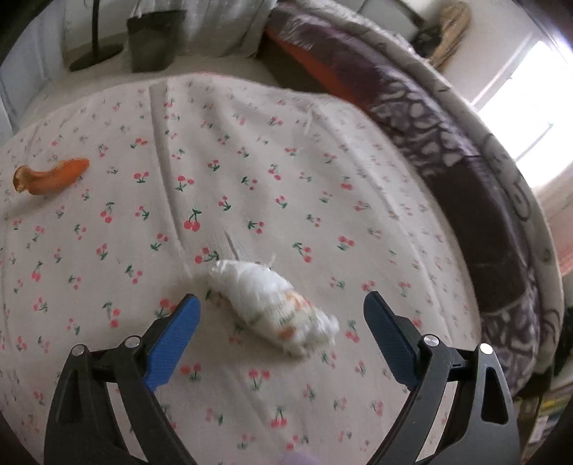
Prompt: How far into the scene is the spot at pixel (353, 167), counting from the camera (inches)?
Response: Roughly 9.1 in.

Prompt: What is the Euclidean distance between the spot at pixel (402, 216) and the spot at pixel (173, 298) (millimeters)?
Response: Best guess: 237 mm.

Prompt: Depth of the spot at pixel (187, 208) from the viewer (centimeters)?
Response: That's 15.7 cm.

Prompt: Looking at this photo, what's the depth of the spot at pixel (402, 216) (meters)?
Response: Around 0.223 m.

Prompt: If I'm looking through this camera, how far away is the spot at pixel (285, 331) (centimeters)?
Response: Its depth is about 11.6 cm.

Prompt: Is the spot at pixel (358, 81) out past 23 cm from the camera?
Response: Yes

